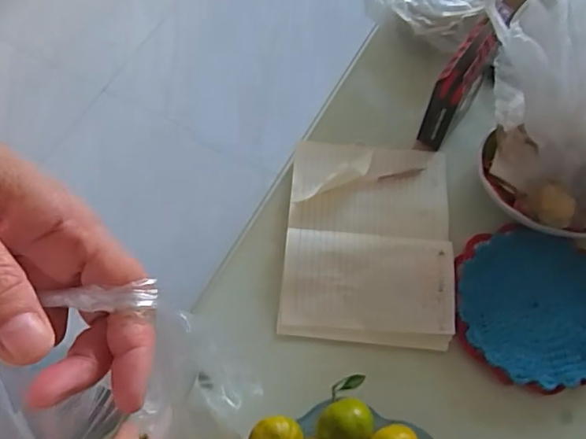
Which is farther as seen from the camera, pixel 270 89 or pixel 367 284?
pixel 270 89

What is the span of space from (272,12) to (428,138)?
2.913 feet

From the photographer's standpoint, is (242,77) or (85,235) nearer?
(85,235)

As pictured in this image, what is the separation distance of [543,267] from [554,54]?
0.242 m

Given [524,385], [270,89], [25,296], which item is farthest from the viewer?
[270,89]

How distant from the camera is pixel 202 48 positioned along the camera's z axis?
56.56 inches

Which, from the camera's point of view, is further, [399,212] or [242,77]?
[242,77]

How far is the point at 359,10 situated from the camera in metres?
1.396

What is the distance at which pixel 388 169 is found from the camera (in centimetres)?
70.7

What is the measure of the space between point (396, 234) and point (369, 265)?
5.8 centimetres

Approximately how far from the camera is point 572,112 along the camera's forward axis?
594 mm

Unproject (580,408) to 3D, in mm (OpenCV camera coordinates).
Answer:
(321, 211, 611)

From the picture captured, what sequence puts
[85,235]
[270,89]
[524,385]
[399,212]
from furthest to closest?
[270,89] > [399,212] > [524,385] > [85,235]

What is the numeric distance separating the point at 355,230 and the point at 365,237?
1.5cm

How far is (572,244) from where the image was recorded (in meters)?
0.656

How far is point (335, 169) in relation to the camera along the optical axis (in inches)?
26.53

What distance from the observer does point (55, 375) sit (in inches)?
7.83

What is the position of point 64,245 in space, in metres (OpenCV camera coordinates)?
(-0.085, 0.010, 0.204)

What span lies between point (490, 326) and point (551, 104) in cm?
25.6

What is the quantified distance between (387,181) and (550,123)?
0.648 ft

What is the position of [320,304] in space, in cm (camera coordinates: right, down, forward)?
(3.3, 9.8, 63.8)

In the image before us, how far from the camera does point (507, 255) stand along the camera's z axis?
2.158 ft

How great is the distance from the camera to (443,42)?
0.727m
